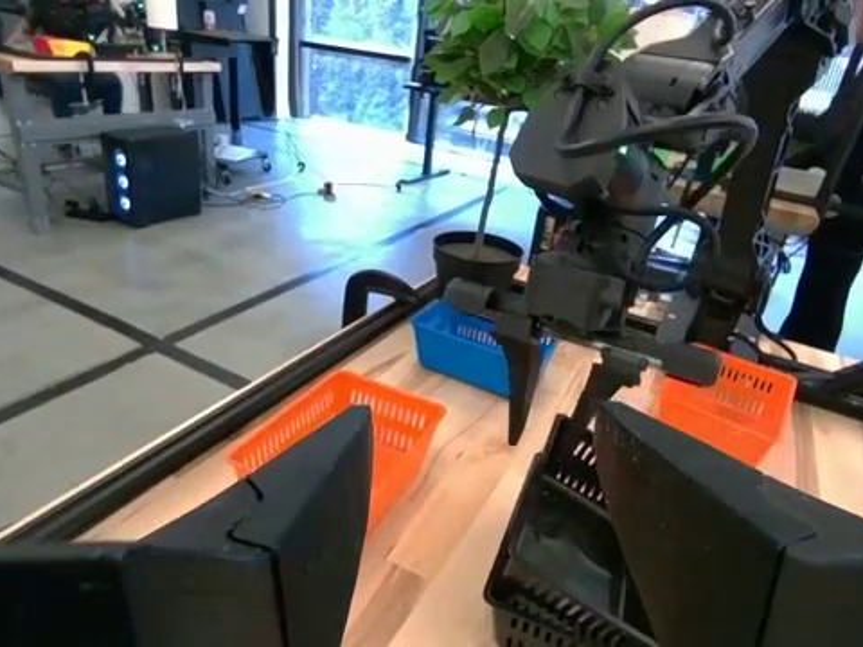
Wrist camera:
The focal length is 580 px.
Prompt: Left or right: which way does the orange basket at 407,414 travel to reach the black basket at 542,619 in this shot?
Response: Right

Prompt: Regarding the picture, is the orange basket at 407,414 down or up from the black basket at 542,619?
Response: Up

